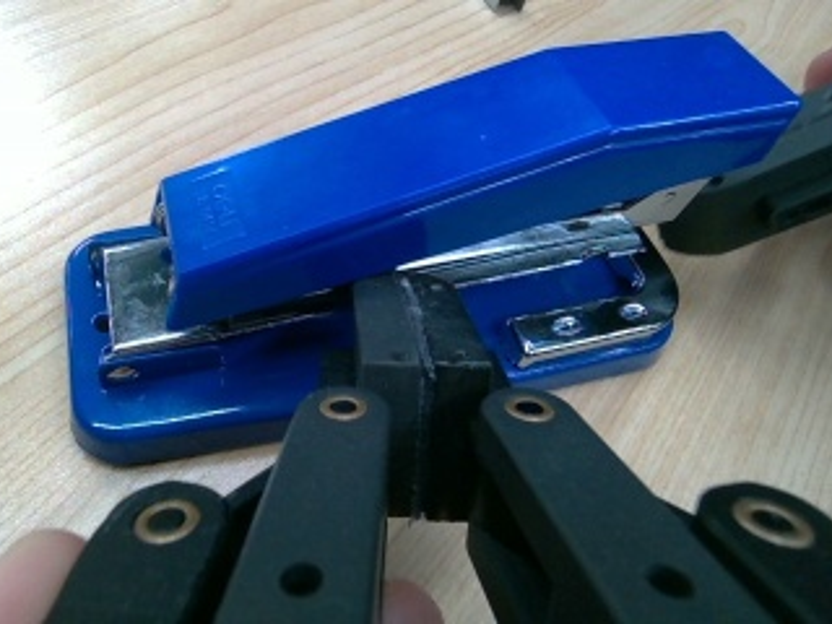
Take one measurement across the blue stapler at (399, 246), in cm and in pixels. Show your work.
True span ~ 12.9 cm
Edge pixels: (69, 310), (697, 190)
Span in pixels = sqrt((697 - 69)**2 + (310 - 190)**2) = 639 px
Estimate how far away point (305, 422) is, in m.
0.065
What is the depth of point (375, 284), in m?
0.090
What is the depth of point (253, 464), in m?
0.105
